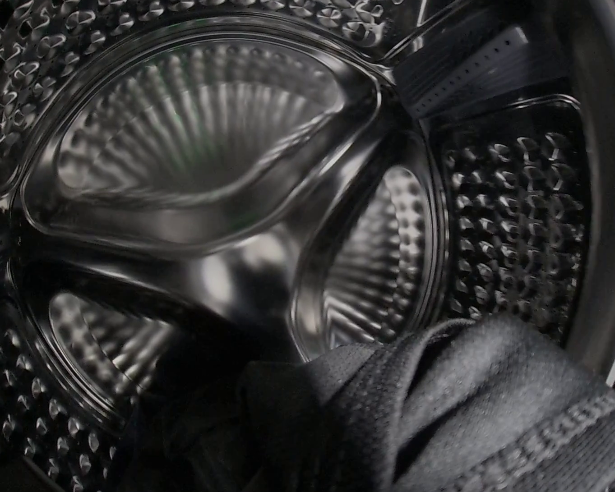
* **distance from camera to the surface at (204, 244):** 0.19 meters.
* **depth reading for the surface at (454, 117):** 0.20 meters.
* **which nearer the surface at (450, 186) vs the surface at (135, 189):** The surface at (135, 189).
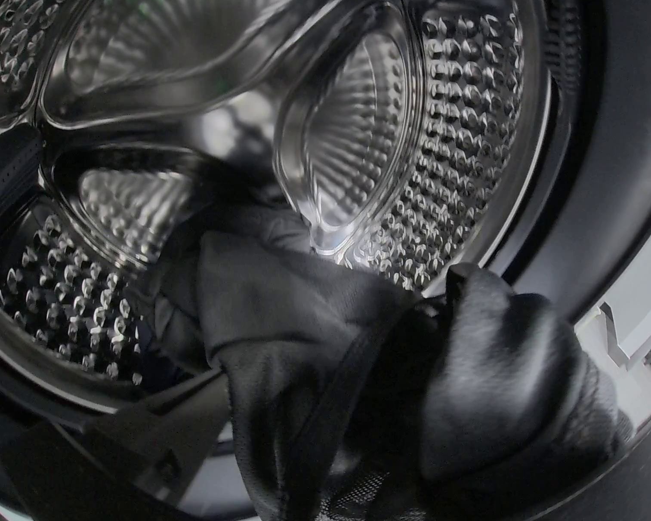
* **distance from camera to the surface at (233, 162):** 0.22 meters.
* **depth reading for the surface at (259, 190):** 0.25 meters.
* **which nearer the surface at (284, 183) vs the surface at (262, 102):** The surface at (262, 102).
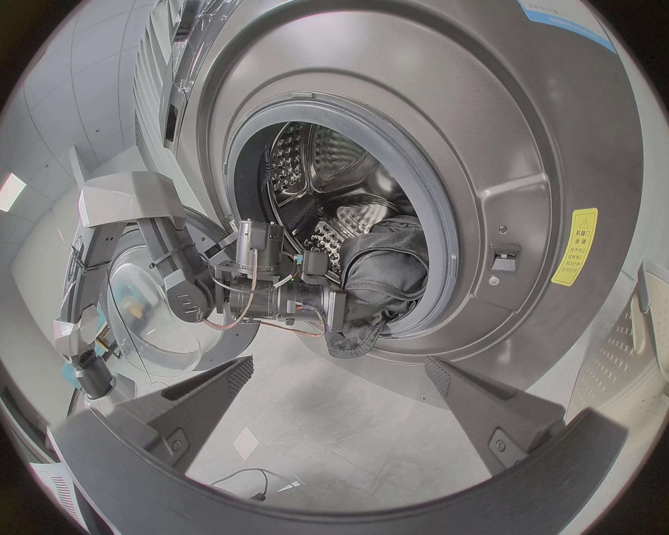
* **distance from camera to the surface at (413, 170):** 0.10 meters.
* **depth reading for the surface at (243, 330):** 0.39 meters.
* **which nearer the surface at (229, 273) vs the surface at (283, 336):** The surface at (229, 273).
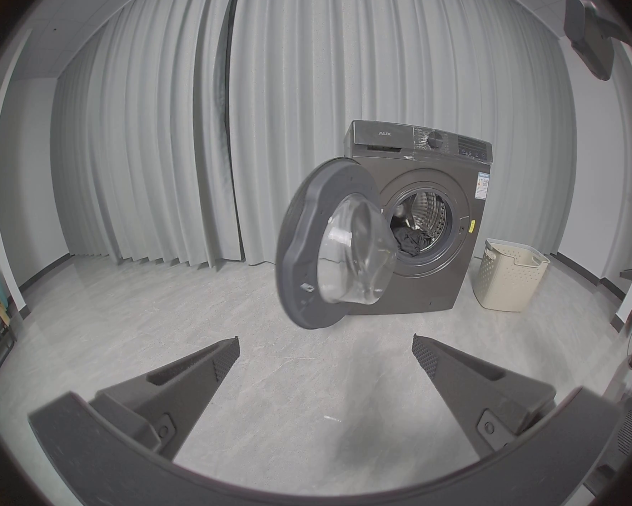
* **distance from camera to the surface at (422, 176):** 0.58 meters.
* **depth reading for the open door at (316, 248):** 0.36 meters.
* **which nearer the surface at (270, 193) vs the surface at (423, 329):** The surface at (423, 329).
